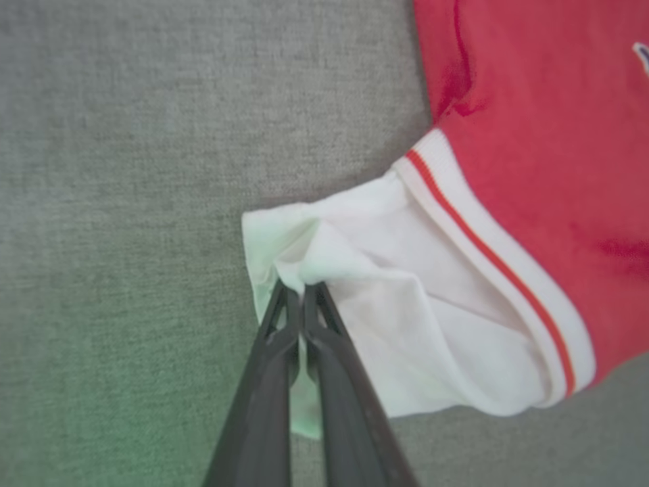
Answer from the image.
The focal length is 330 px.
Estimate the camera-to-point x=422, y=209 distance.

Looks like 0.109 meters.

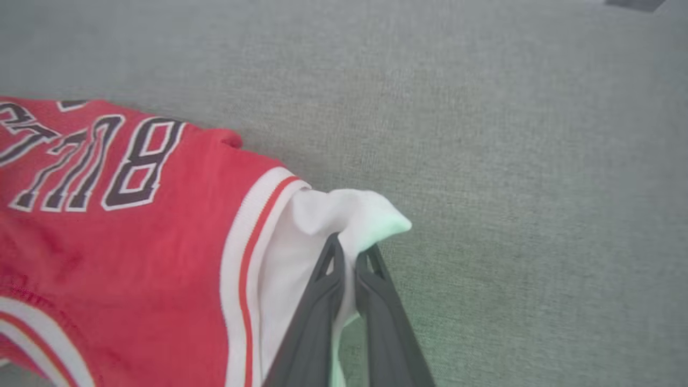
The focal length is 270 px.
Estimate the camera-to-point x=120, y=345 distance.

Looks like 0.121 meters.

